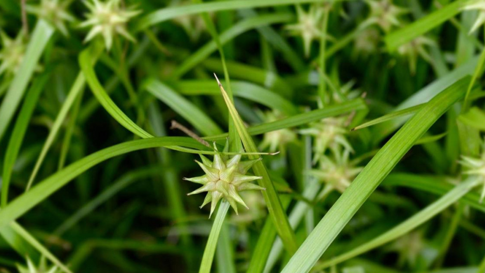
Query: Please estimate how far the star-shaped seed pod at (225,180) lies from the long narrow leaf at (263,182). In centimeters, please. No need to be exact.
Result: About 2 cm, straight-line.
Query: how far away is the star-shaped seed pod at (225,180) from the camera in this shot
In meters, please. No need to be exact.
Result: The star-shaped seed pod at (225,180) sits about 0.27 m away.
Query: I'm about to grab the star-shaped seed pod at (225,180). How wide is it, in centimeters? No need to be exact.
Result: I'd put it at 3 cm.
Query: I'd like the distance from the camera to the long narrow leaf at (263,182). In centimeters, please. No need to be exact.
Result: Approximately 28 cm.
